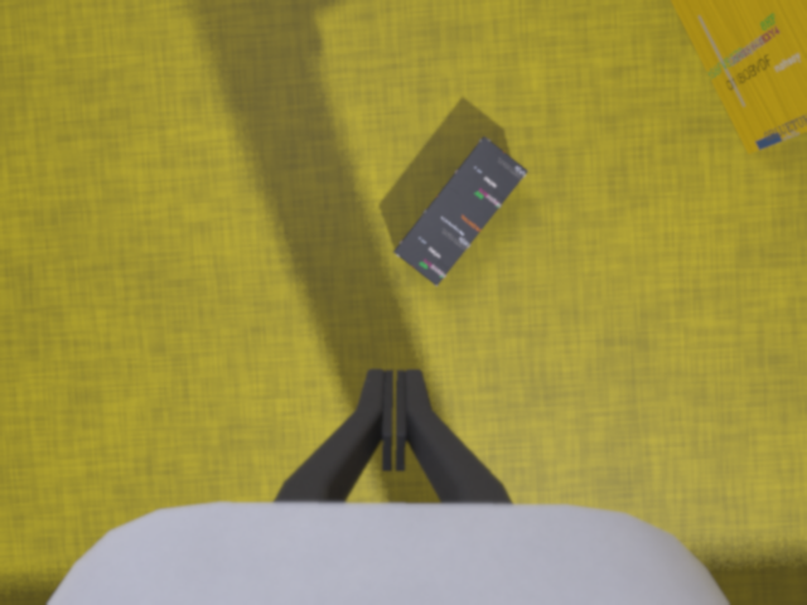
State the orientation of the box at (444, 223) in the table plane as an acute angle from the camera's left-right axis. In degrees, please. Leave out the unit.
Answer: 52
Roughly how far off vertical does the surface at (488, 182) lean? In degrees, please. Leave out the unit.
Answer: 90
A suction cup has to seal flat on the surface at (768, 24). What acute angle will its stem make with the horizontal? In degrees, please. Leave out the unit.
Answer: 0
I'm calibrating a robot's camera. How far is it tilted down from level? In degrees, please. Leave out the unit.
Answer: 87
